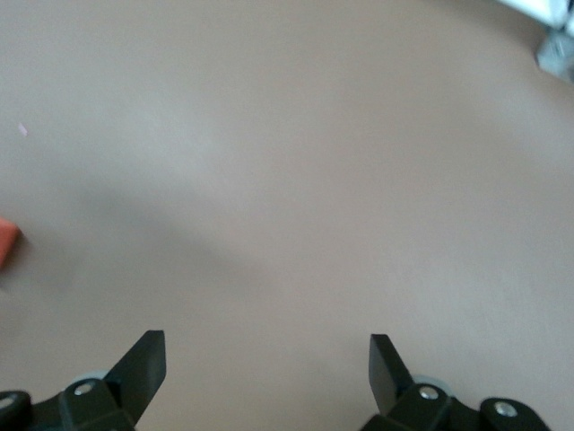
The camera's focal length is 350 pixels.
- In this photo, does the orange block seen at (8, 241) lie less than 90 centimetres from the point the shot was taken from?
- Yes
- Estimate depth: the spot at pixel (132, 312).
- 38.2 centimetres
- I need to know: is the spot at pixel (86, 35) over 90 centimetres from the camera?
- No
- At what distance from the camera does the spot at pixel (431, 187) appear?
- 37.2 centimetres
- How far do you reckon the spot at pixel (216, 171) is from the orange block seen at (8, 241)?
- 25.5 centimetres
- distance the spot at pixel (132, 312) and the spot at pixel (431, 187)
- 35.4 centimetres
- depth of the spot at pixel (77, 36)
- 41.3 centimetres
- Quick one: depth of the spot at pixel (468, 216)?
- 36.7 centimetres
